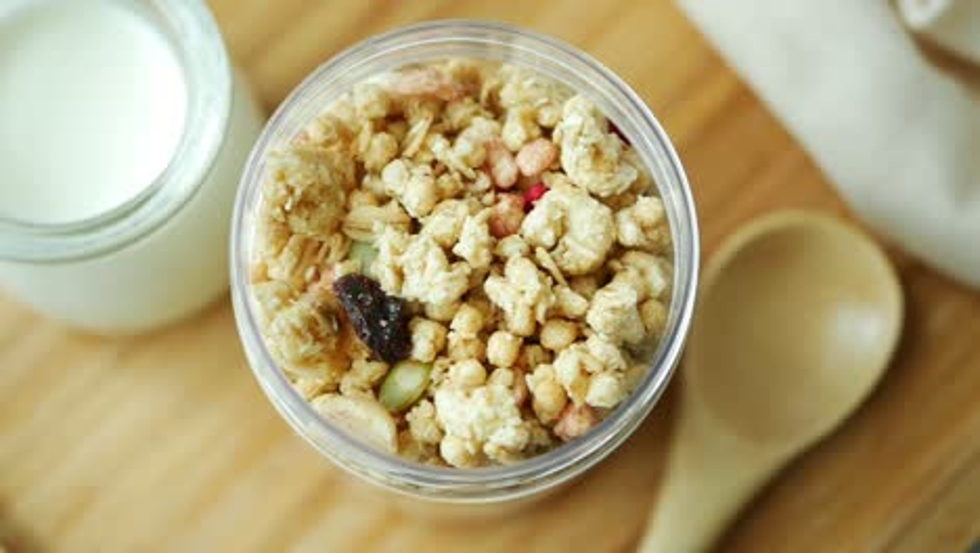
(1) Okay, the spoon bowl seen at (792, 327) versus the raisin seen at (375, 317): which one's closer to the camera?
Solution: The closer one is the raisin.
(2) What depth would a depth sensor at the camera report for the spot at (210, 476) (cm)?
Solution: Roughly 42.0 cm.
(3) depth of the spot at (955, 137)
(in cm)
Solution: Approximately 41.1 cm.
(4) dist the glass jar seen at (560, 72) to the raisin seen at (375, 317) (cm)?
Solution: approx 6.1 cm
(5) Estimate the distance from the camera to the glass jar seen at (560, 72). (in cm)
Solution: The glass jar seen at (560, 72) sits about 38.8 cm away.
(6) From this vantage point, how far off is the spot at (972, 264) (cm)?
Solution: It's roughly 41.9 cm from the lens.
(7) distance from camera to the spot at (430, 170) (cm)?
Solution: It's 37.0 cm away.
